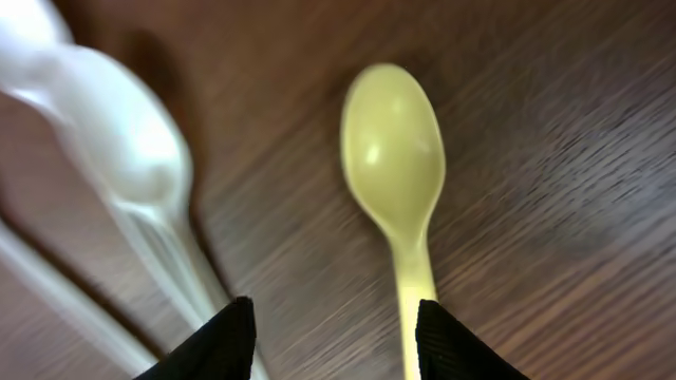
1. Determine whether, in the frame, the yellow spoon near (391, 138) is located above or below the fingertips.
above
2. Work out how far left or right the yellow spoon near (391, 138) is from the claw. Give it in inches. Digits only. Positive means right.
+0.7
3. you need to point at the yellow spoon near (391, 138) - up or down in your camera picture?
up
